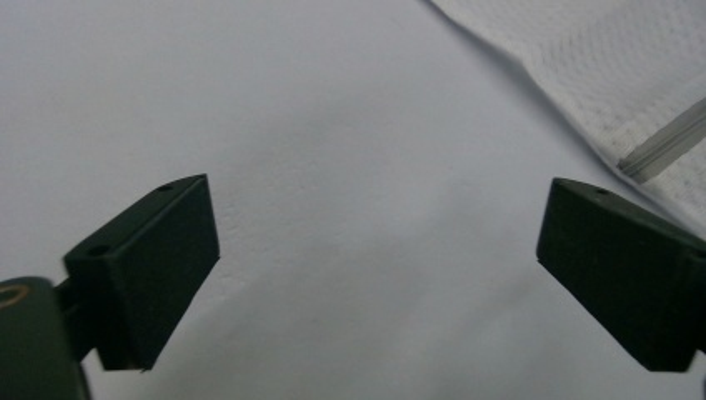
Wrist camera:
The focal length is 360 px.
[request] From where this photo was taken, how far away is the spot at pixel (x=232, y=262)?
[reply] 13.3 cm
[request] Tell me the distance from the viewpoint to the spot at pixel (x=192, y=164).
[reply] 15.1 cm
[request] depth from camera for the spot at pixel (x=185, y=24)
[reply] 18.8 cm
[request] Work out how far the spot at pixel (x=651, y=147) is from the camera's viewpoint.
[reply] 16.3 cm
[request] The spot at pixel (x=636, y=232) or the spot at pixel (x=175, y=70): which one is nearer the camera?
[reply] the spot at pixel (x=636, y=232)
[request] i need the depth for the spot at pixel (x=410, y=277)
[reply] 13.3 cm
